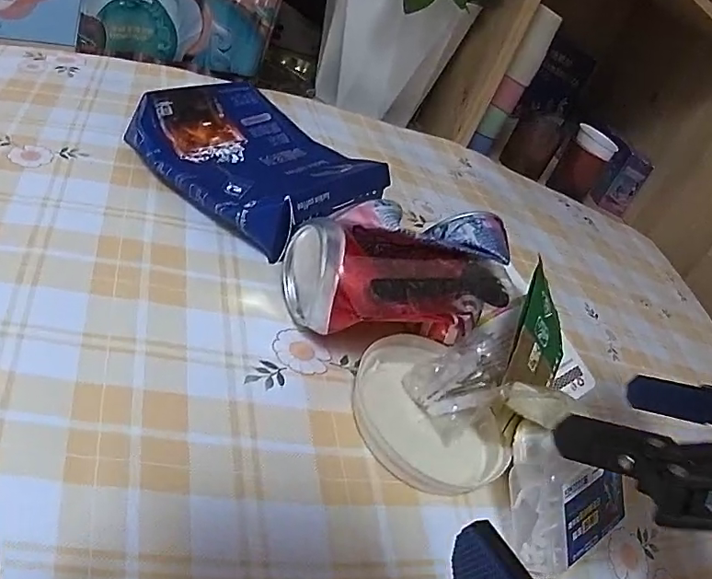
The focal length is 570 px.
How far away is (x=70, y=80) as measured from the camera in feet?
1.381

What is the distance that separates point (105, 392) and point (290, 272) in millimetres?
115

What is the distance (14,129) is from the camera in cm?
33.4

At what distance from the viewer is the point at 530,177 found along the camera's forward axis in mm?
787

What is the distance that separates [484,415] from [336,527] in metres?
0.103

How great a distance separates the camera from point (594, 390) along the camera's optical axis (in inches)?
15.43

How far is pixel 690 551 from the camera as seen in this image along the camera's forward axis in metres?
0.314

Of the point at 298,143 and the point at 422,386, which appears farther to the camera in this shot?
the point at 298,143

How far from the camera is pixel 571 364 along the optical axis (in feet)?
1.152

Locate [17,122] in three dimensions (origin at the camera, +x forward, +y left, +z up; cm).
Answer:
(34.1, 23.2, 12.8)

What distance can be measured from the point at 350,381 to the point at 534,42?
0.540 metres

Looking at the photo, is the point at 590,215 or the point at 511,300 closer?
the point at 511,300

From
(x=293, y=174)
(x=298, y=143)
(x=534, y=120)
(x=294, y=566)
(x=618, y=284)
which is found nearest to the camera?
(x=294, y=566)

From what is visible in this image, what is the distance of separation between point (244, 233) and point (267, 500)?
0.567 feet

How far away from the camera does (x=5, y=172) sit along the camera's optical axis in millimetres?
295

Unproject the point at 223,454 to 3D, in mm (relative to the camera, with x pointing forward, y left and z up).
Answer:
(218, 53, -67)

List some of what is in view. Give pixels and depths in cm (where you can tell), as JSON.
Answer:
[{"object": "red metal can", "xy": [373, 293], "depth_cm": 24.8}, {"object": "shelving", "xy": [676, 30]}, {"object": "cream plastic lid", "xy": [428, 431], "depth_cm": 27.1}]

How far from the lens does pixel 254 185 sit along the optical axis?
0.355 meters
